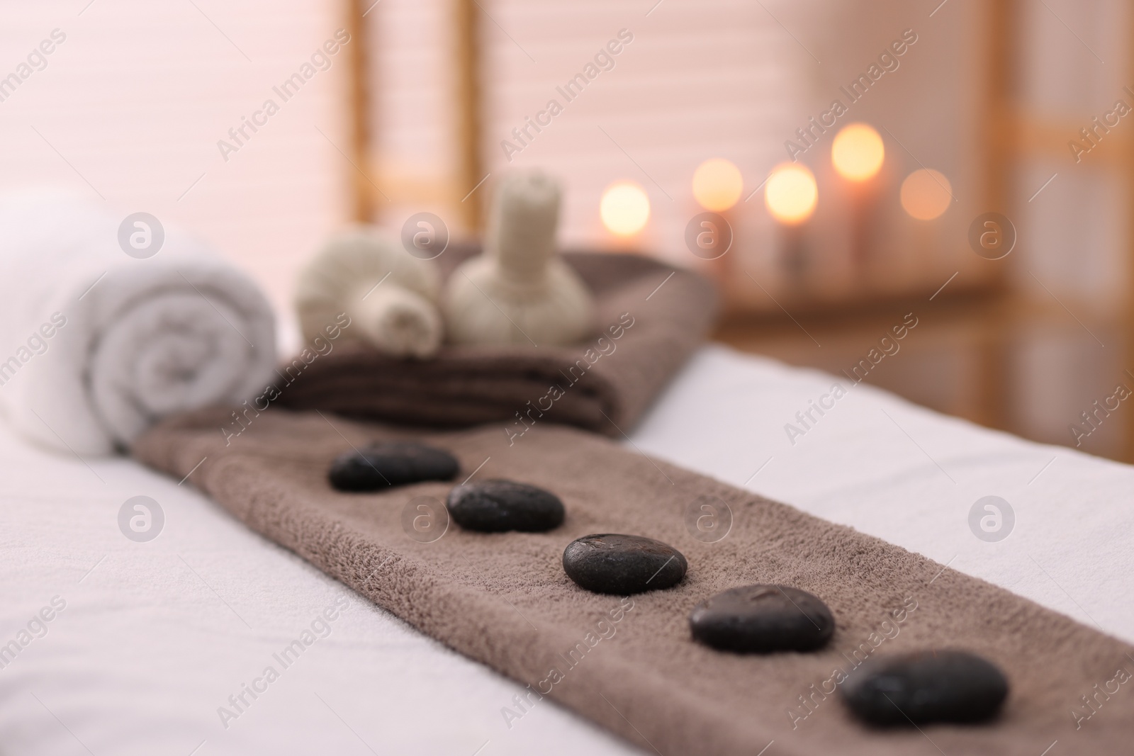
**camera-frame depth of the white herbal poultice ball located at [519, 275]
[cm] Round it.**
The white herbal poultice ball located at [519, 275] sits about 117 cm away.

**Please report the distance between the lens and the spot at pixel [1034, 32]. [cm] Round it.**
192 cm from the camera.

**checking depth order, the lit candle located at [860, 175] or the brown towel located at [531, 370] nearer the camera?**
The brown towel is the nearer one.

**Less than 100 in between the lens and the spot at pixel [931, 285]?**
yep

